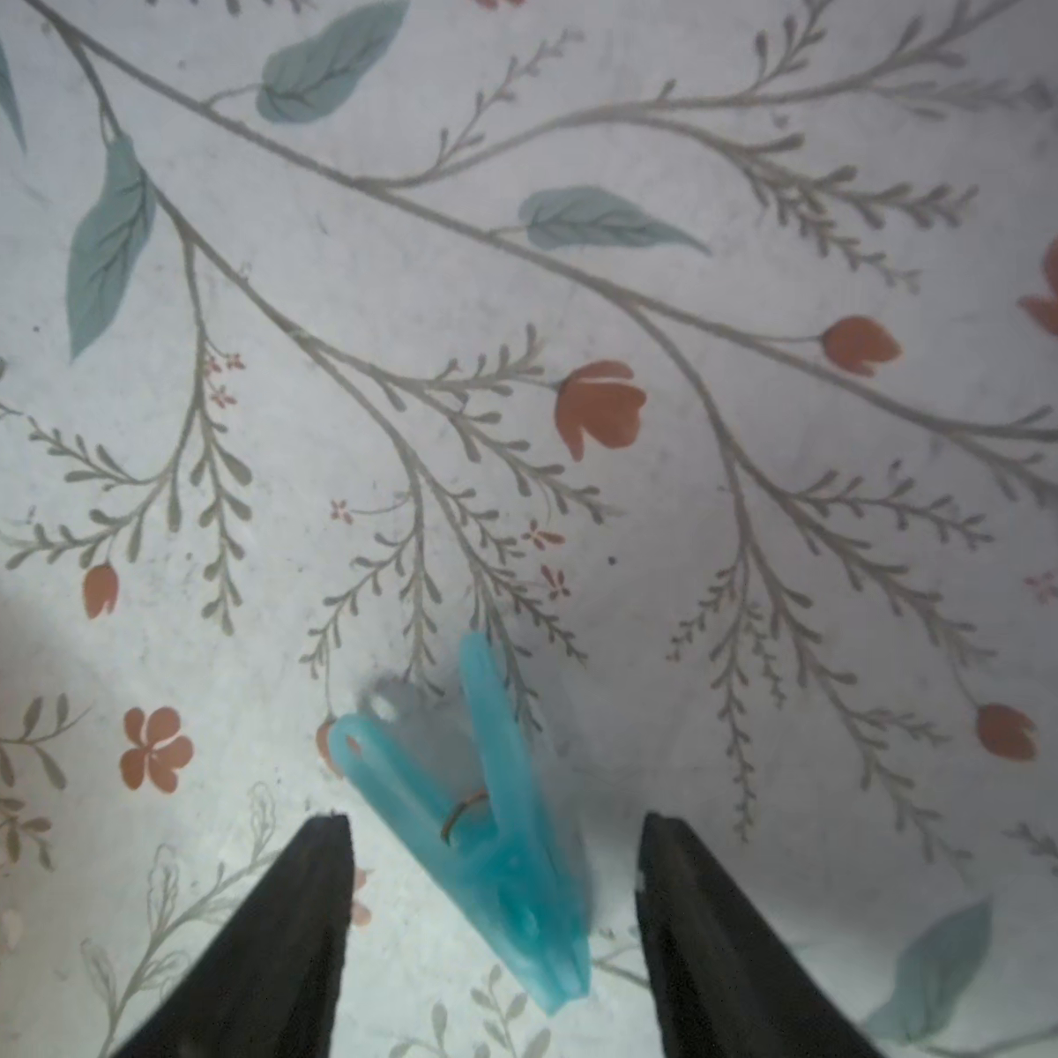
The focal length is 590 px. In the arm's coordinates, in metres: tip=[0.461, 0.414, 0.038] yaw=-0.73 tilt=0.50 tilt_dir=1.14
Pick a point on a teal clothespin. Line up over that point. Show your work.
Teal clothespin: at (522, 868)
Where the gripper would land: (501, 839)
Error right in the image ≈ 0.003 m
Error up in the image ≈ -0.004 m
Image right, in the arm's axes = (cos(yaw), sin(yaw)) = (cos(-0.73), sin(-0.73)) = (0.745, -0.667)
Image up, in the arm's axes = (-sin(yaw), cos(yaw)) = (0.667, 0.745)
Move = error right * image right + error up * image up = 0.003 * (0.745, -0.667) + (-0.004) * (0.667, 0.745) = (0.000, -0.005) m
New position = tip + move = (0.461, 0.414) + (0.000, -0.005) = (0.461, 0.409) m
Distance to move = sqrt(0.000^2 + (-0.005)^2) = 0.005 m
Lined up before moving (within 0.02 m)? 0.005 < 0.02, so yes
